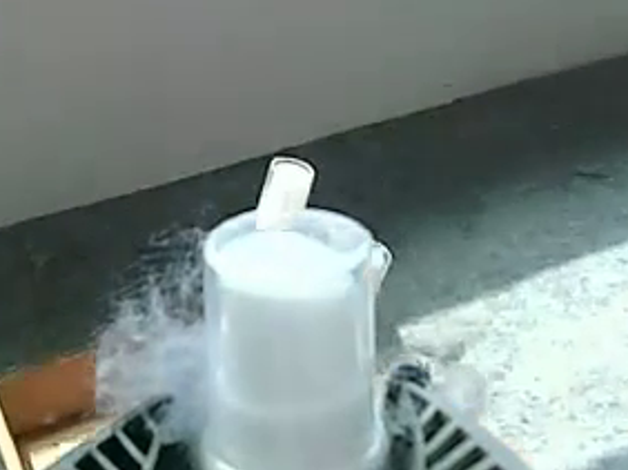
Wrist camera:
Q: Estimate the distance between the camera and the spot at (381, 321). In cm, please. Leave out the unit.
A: 52.5
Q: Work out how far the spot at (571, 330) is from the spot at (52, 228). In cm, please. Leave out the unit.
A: 28.6
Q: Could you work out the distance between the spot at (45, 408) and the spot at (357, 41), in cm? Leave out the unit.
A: 28.3
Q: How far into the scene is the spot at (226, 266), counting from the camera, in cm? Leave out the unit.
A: 11.2
